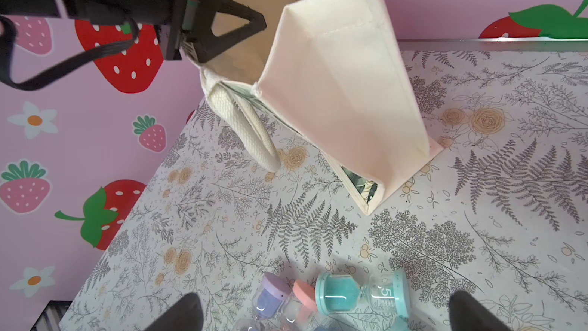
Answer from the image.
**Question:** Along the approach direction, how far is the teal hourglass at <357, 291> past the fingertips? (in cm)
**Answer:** 13.6

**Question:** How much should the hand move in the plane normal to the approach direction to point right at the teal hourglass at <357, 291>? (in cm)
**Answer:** 3.7 right; 16.2 down

